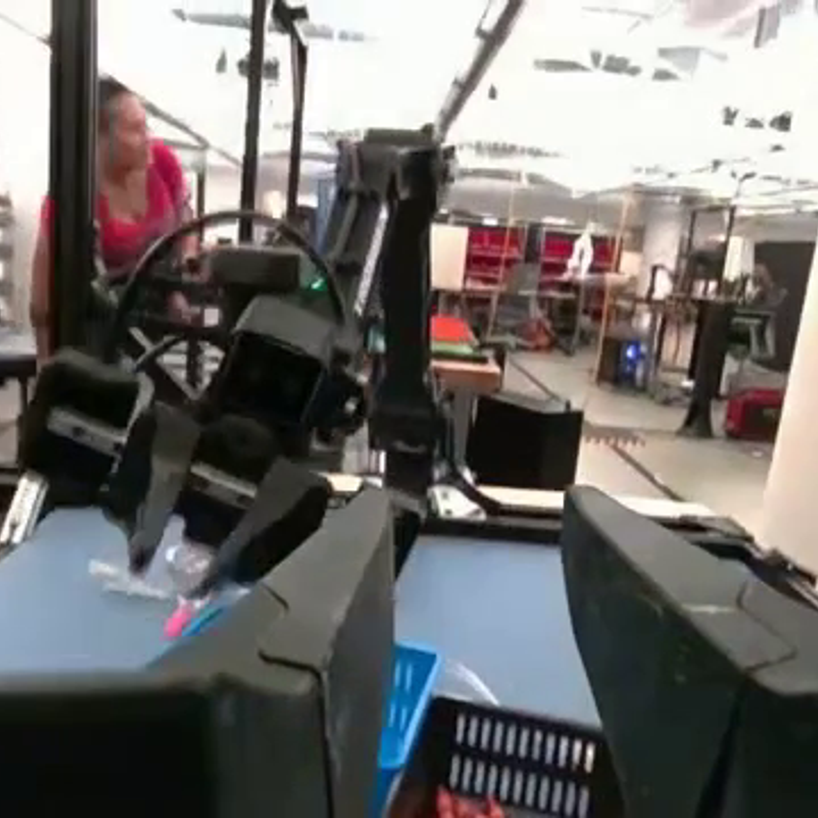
What distance is the black tray @ (523,760) from the camera at? I need it in inches.
Answer:
15.8 in
how far is the black tray @ (523,760) off the gripper centerline, left or right? I need it in inches.
Answer:
right by 2.2 in
To aim the TCP right at the black tray @ (523,760), is that up or down in the image?
Answer:
down
